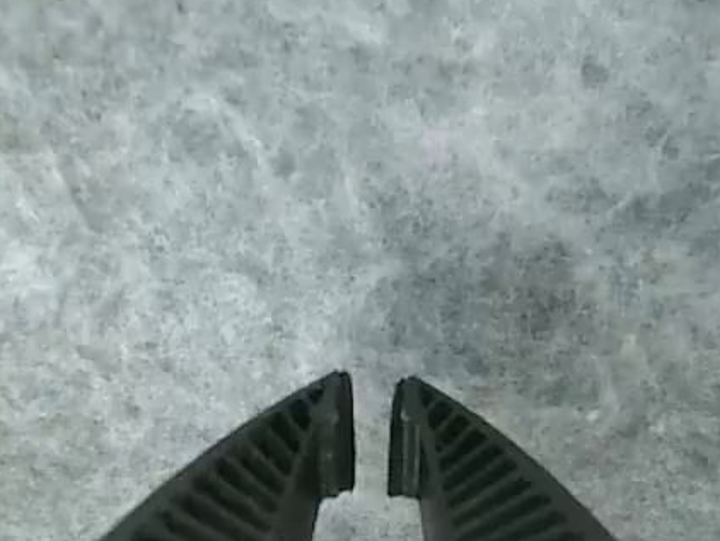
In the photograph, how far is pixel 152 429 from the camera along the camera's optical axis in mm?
146

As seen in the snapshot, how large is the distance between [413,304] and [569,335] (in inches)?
1.18

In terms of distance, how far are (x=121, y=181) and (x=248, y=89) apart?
28 millimetres

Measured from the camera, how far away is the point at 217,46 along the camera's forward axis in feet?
0.447

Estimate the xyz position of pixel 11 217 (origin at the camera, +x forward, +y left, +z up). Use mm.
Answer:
(140, 61, 9)

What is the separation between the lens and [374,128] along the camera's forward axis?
0.138 metres

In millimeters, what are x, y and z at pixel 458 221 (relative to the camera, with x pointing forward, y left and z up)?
(140, -18, 9)

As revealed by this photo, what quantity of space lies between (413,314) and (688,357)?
5.3 cm

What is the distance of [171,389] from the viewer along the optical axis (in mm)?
145

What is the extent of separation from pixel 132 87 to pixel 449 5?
5.7 cm

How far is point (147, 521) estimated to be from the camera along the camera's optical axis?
9.3 cm

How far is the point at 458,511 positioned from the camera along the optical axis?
9.6cm

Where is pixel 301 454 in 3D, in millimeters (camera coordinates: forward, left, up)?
(107, 8, -25)

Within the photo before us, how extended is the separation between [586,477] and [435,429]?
46 millimetres

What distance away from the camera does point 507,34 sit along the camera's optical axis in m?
0.136

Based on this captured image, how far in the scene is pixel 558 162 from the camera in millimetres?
139

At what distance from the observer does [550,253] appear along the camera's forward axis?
0.141m

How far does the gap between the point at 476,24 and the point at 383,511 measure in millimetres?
92
